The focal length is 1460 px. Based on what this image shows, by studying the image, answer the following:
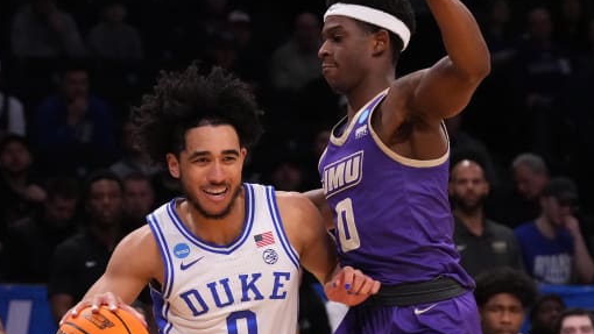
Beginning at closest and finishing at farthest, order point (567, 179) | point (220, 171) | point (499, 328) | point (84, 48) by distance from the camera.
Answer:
1. point (220, 171)
2. point (499, 328)
3. point (567, 179)
4. point (84, 48)

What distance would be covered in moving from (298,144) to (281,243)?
24.0ft

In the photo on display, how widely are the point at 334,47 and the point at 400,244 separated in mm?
849

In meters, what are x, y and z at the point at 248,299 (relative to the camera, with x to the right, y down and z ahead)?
(-0.18, 0.49, 5.37)

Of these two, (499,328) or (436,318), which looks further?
(499,328)

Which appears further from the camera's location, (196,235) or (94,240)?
(94,240)

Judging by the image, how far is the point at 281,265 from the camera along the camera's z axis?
5.45 m

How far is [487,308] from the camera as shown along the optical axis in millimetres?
8718

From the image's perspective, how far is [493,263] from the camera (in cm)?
986

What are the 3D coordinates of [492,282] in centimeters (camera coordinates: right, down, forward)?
(116, 69, 872)

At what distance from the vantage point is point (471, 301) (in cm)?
555

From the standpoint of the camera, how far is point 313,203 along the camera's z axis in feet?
19.1

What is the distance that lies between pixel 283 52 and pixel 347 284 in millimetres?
8541

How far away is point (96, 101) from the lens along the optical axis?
485 inches

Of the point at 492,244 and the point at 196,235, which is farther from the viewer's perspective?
the point at 492,244

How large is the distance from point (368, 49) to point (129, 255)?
4.03 ft

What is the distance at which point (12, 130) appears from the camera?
38.8 ft

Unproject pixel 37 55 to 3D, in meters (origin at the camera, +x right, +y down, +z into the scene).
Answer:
(-2.35, -1.01, 13.21)

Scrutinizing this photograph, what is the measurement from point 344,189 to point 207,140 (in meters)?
0.54

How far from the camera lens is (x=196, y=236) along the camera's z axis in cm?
545

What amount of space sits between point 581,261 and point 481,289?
7.59ft

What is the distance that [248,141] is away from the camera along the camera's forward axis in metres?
5.64

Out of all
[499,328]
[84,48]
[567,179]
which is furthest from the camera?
[84,48]
